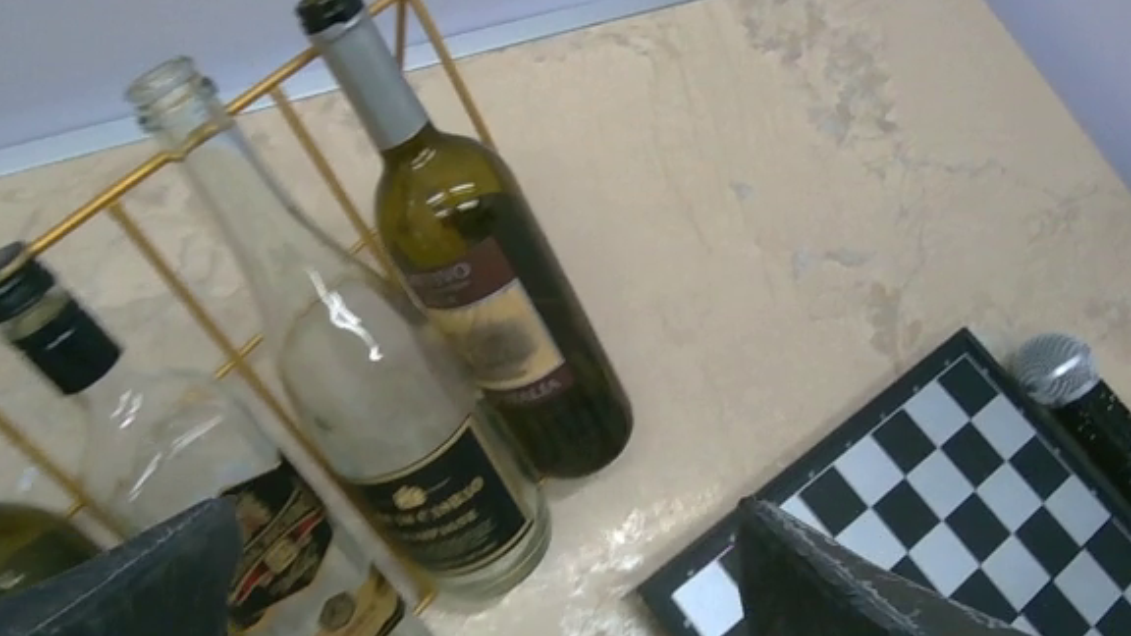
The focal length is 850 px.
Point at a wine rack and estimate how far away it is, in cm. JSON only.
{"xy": [399, 0], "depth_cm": 39.3}
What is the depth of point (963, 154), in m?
0.69
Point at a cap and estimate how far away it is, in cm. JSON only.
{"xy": [330, 6], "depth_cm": 34.2}
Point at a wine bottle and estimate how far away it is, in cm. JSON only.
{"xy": [179, 448], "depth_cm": 32.7}
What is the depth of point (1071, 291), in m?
0.66
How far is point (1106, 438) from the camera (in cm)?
57.2
